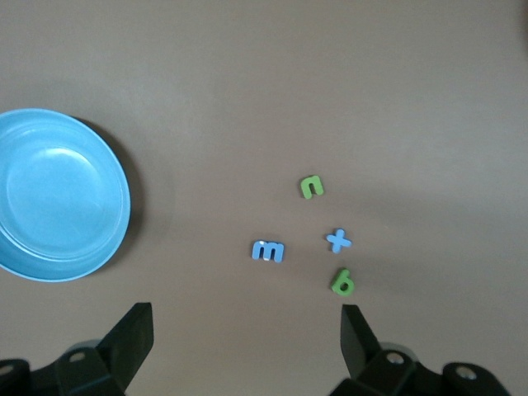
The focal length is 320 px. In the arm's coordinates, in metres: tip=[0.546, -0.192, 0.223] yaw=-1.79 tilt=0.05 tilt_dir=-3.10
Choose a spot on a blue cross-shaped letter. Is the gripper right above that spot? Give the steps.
Blue cross-shaped letter: pixel (338, 239)
Going straight down, the gripper lands at: (256, 227)
Offset right in the picture ≈ 0.100 m
Offset up in the picture ≈ -0.016 m
Picture right, in the arm's axes = (cos(yaw), sin(yaw)) = (cos(-1.79), sin(-1.79)) = (-0.217, -0.976)
Picture up, in the arm's axes = (-sin(yaw), cos(yaw)) = (0.976, -0.217)
Move = offset right × picture right + offset up × picture up = 0.100 × (-0.217, -0.976) + (-0.016) × (0.976, -0.217) = (-0.037, -0.094) m
Target = tip + move = (0.546, -0.192) + (-0.037, -0.094) = (0.509, -0.286) m
Distance to move = √((-0.037)² + (-0.094)²) = 0.101 m
Lined up (within 0.02 m)? 0.101 ≥ 0.02, so no
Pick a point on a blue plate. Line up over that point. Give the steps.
Blue plate: pixel (64, 195)
Going straight down, the gripper lands at: (256, 227)
Offset right in the picture ≈ -0.225 m
Offset up in the picture ≈ 0.045 m
Picture right, in the arm's axes = (cos(yaw), sin(yaw)) = (cos(-1.79), sin(-1.79)) = (-0.217, -0.976)
Picture up, in the arm's axes = (-sin(yaw), cos(yaw)) = (0.976, -0.217)
Move = offset right × picture right + offset up × picture up = -0.225 × (-0.217, -0.976) + 0.045 × (0.976, -0.217) = (0.093, 0.210) m
Target = tip + move = (0.546, -0.192) + (0.093, 0.210) = (0.639, 0.018) m
Distance to move = √(0.093² + 0.210²) = 0.230 m
Lined up before moving (within 0.02 m)? 0.230 ≥ 0.02, so no
